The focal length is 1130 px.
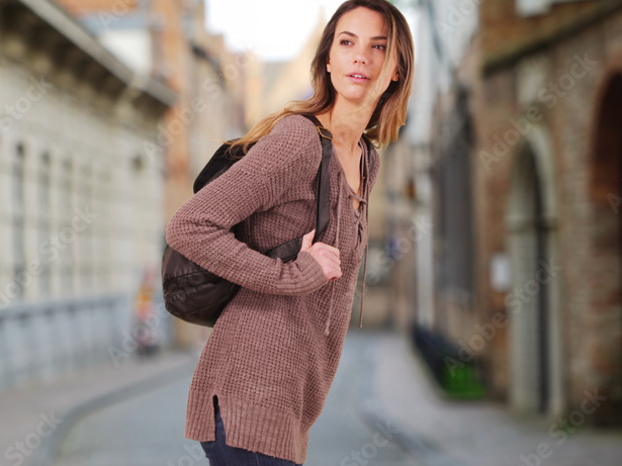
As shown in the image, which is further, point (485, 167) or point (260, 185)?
point (485, 167)

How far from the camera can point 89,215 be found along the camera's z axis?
24.2 m

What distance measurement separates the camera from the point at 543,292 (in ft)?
45.3

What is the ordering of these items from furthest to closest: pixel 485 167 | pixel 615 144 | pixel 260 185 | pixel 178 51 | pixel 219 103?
pixel 219 103 → pixel 178 51 → pixel 485 167 → pixel 615 144 → pixel 260 185

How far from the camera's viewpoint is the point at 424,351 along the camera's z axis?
2149 cm

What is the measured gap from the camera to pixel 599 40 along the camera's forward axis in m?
11.4

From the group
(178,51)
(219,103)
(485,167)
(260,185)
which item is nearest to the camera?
(260,185)

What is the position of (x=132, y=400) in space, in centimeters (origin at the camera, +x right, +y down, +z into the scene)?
(-269, 254, 1694)

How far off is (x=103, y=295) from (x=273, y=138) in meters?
24.0

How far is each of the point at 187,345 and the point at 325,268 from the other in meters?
30.6

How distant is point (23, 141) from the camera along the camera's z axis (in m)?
19.4

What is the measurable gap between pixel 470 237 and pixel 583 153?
7027 millimetres

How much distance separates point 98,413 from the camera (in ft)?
49.3

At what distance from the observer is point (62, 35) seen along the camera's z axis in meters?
20.4

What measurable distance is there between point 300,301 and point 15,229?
1775cm

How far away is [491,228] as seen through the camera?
15.2 m

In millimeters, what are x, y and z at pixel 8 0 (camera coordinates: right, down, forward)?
(-4825, -3714, 17803)

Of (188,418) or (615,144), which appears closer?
(188,418)

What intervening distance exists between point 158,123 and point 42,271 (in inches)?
430

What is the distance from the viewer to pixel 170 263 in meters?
2.20

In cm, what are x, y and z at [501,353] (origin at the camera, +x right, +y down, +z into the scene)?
(246, 156, 1471)

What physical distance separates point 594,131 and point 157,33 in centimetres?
2110

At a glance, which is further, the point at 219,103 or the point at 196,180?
the point at 219,103
